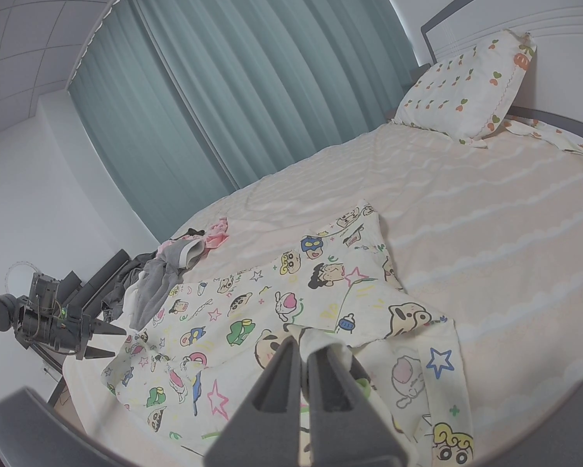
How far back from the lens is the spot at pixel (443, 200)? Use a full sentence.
The distance between the camera and the spot at pixel (443, 200) comes out to 275 millimeters.

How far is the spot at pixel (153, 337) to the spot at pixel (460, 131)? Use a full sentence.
The real-world distance between the spot at pixel (153, 337) and the spot at pixel (460, 131) is approximately 865 millimeters.

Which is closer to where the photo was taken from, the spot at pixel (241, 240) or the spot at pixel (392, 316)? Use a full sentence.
Comparing the spot at pixel (241, 240) with the spot at pixel (392, 316), the nearer to the camera is the spot at pixel (392, 316).

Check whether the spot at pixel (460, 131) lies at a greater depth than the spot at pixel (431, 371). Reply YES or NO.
YES

